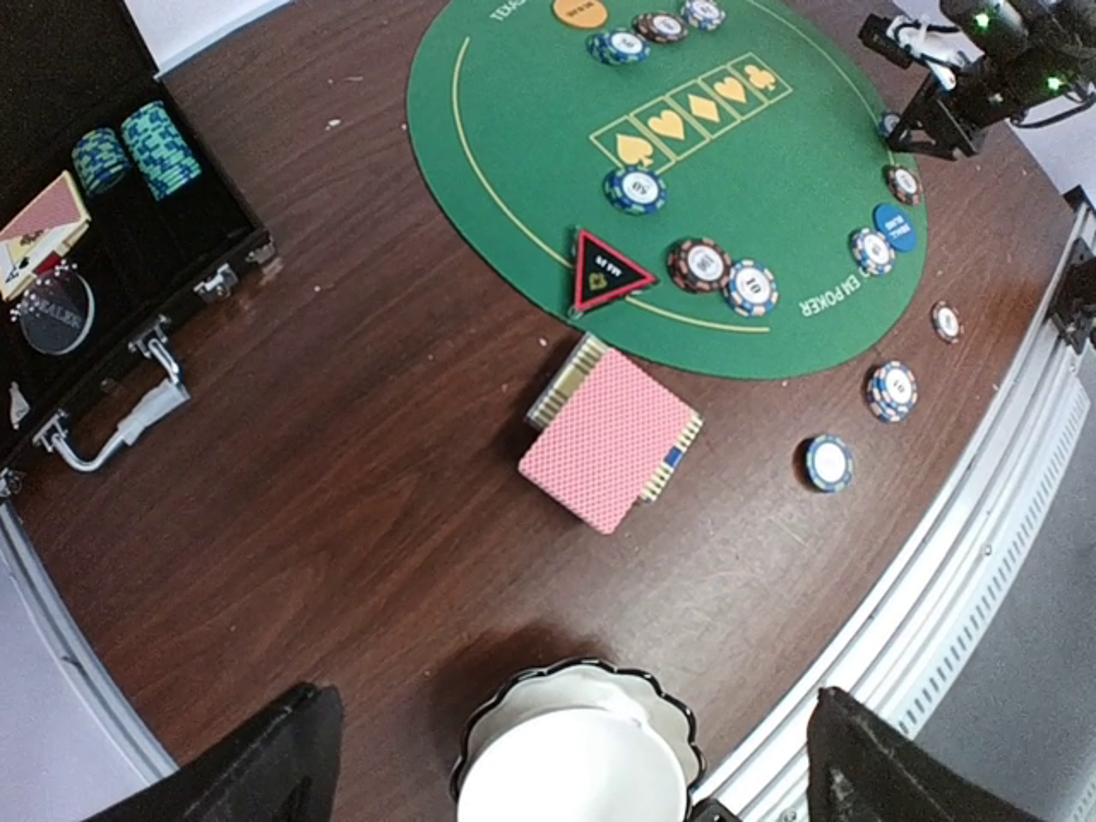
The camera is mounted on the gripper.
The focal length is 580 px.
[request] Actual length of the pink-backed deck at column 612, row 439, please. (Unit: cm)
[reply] 8.9
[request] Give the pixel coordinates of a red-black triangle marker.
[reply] column 612, row 273
